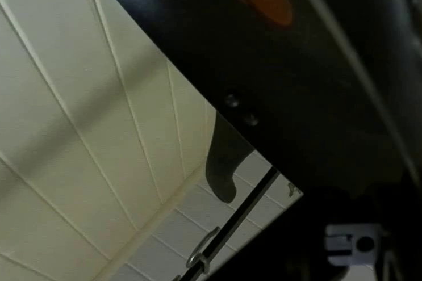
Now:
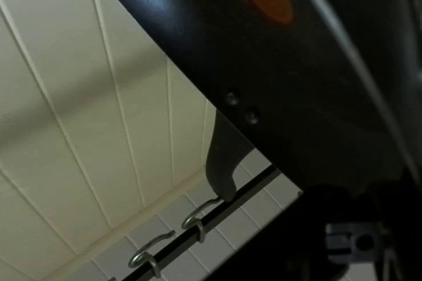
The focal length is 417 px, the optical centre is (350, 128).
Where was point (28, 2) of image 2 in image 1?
out of view
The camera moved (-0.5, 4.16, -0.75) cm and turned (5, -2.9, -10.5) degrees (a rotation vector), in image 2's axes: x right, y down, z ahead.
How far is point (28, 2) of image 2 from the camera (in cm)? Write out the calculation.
In image 1: out of view, so can't triangulate
Depth ~ 38.9 cm
